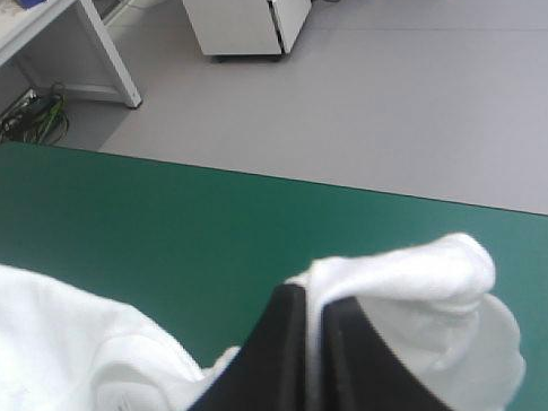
How far does pixel (96, 211) lie from the point of view of this shot in m? 0.79
Report the depth value at pixel (61, 23). (Unit: m) 2.24
Pixel (54, 119) is how far from the camera in m? 2.48
how far is pixel (184, 146) from pixel (311, 97) in real life
(Unit: m) 0.54
Find which of pixel (311, 97) and pixel (389, 184) lies farther from the camera. pixel (311, 97)
